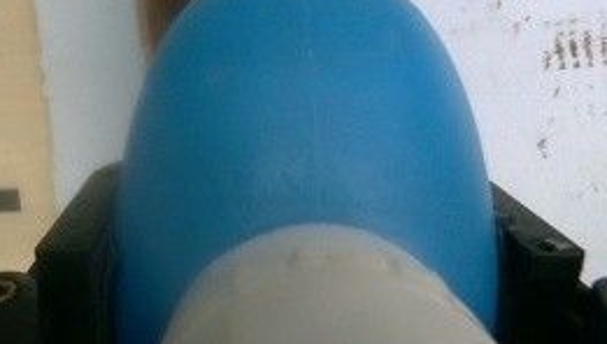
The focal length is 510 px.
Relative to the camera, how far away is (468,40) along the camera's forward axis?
1.415ft

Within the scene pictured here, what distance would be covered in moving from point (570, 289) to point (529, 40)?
0.401 metres

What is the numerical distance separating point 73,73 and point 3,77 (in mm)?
68

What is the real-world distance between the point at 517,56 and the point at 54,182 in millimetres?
409

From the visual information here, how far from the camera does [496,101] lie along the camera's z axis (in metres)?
0.441

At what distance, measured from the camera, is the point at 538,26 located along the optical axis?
0.435 metres

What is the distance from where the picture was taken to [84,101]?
1.370ft

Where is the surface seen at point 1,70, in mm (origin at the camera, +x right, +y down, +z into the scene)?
(-269, -90, 414)

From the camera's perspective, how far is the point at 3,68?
1.357 feet

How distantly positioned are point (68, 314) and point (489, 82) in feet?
1.387

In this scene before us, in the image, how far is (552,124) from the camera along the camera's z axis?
449mm

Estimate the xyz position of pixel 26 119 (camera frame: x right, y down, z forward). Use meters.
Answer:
(-0.249, -0.047, 0.423)

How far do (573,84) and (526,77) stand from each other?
38mm

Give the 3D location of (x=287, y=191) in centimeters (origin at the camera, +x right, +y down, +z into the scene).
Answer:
(-0.2, 0.3, 7.1)

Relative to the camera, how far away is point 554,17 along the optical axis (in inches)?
17.12

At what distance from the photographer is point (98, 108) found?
1.376ft

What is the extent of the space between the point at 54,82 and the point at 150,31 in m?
0.209

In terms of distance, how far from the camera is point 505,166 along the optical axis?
17.74 inches
